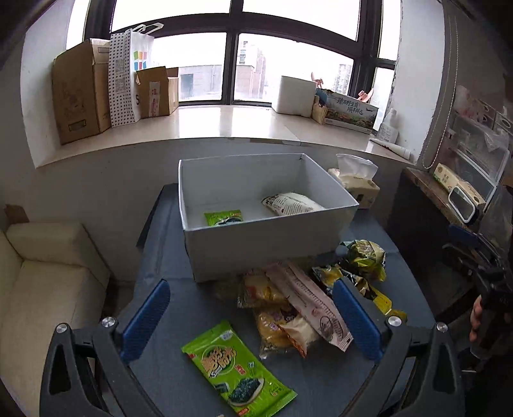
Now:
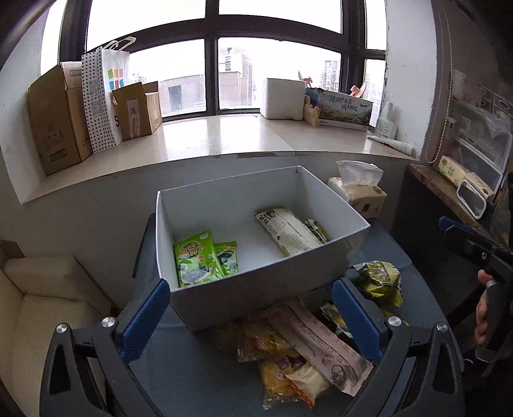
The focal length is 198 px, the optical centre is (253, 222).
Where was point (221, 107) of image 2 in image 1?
[235, 98]
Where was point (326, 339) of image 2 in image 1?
[316, 293]
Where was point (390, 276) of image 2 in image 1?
[375, 253]
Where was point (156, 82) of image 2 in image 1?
[177, 68]
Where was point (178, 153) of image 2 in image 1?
[193, 133]
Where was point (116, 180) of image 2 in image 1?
[137, 150]
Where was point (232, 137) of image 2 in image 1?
[244, 125]
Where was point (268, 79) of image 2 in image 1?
[283, 77]
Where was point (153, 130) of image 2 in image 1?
[171, 112]
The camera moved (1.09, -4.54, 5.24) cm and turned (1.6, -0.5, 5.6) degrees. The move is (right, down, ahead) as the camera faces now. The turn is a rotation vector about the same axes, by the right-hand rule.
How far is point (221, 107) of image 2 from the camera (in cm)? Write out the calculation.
In image 1: (235, 98)
Lens distortion: too large to triangulate
Estimated depth: about 83.2 cm
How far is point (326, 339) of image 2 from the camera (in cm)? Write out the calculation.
In image 1: (316, 293)
Lens distortion: too large to triangulate
Estimated depth: about 19.6 cm
